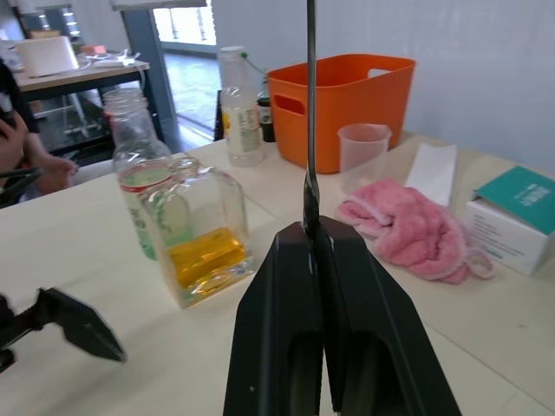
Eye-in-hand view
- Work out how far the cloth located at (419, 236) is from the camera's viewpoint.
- about 36cm
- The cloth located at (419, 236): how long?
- about 18cm
